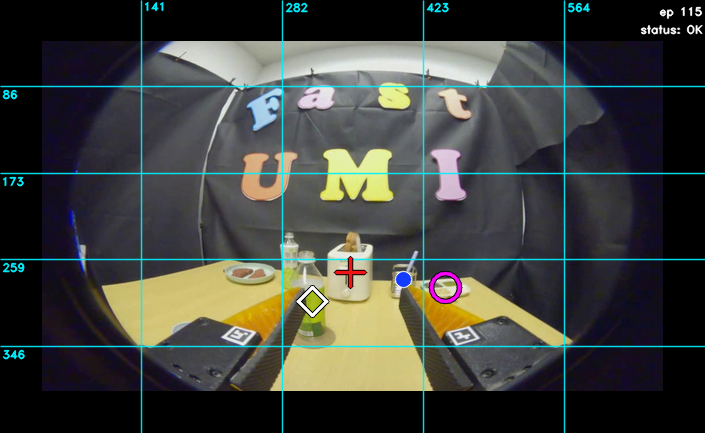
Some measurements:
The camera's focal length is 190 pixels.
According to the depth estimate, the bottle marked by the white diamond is 0.28 m from the camera.
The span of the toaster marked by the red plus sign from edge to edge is 0.13 m.
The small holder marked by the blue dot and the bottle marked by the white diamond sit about 0.36 m from each other.
